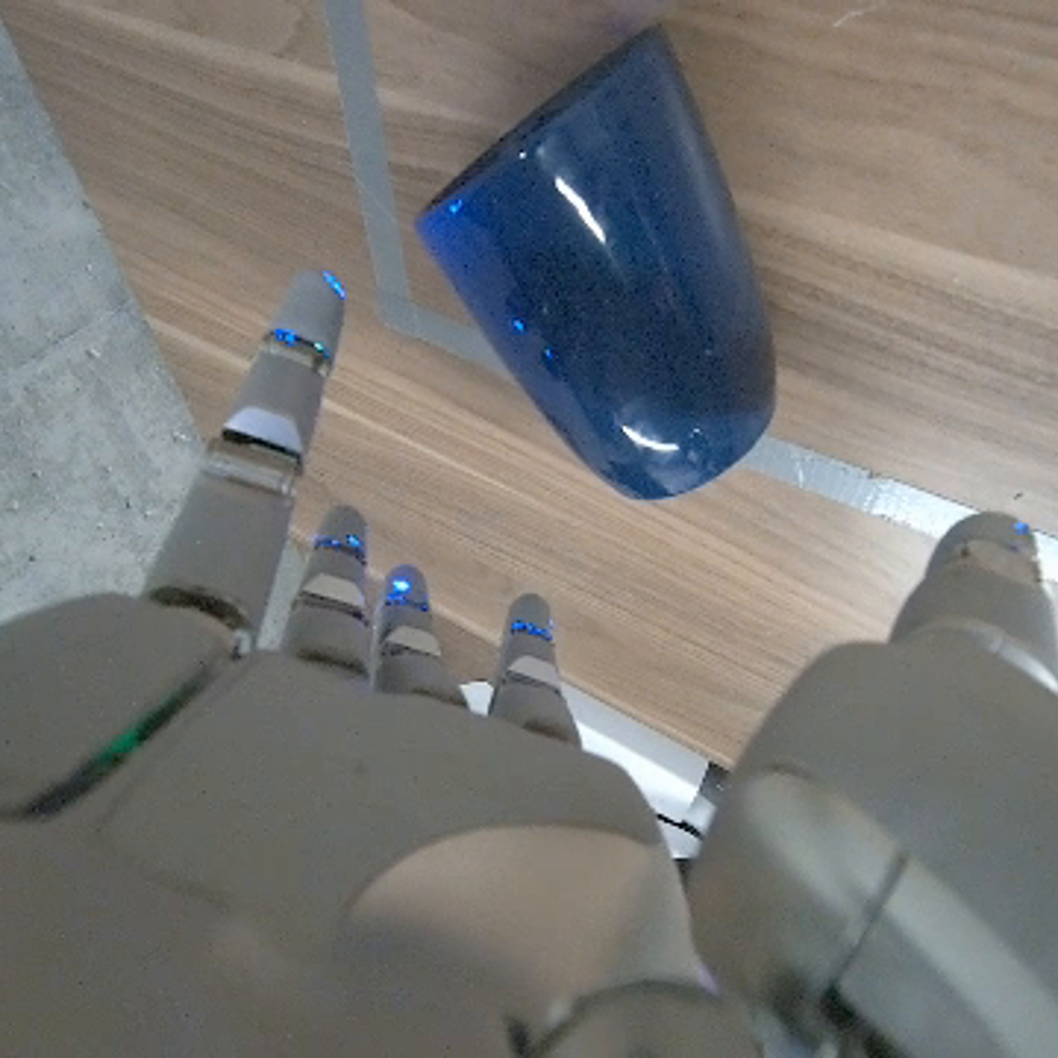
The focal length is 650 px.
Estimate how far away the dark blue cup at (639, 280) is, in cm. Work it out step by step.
Real size ≈ 10.5 cm
Endpoints: (530, 119), (751, 445)
Size in pixels = sqrt((751 - 530)^2 + (445 - 119)^2) = 394 px
Depth = focal length * real size / size in pixels = 650 * 10.5 / 394 = 17.3 cm
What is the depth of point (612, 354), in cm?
18.4
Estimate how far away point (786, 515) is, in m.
0.285
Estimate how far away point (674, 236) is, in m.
0.174
